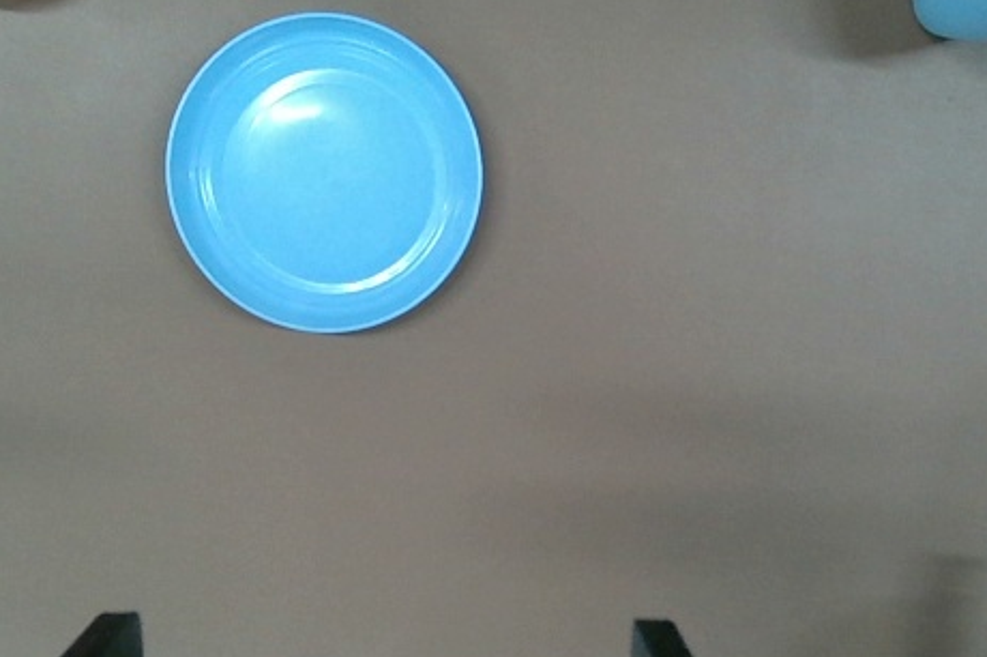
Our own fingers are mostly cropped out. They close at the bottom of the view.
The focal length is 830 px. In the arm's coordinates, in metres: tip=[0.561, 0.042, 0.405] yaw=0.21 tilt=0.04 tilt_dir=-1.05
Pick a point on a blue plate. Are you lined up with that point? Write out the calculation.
Blue plate: at (322, 144)
Where the gripper would land: (420, 331)
Gap right in the picture ≈ -0.061 m
Gap up in the picture ≈ 0.123 m
Picture right, in the arm's axes = (cos(yaw), sin(yaw)) = (cos(0.21), sin(0.21)) = (0.978, 0.208)
Picture up, in the arm's axes = (-sin(yaw), cos(yaw)) = (-0.208, 0.978)
Move = gap right * picture right + gap up * picture up = -0.061 * (0.978, 0.208) + 0.123 * (-0.208, 0.978) = (-0.085, 0.108) m
New position = tip + move = (0.561, 0.042) + (-0.085, 0.108) = (0.476, 0.150) m
Distance to move = sqrt((-0.085)^2 + 0.108^2) = 0.137 m
Lined up (within 0.02 m)? 0.137 >= 0.02, so no
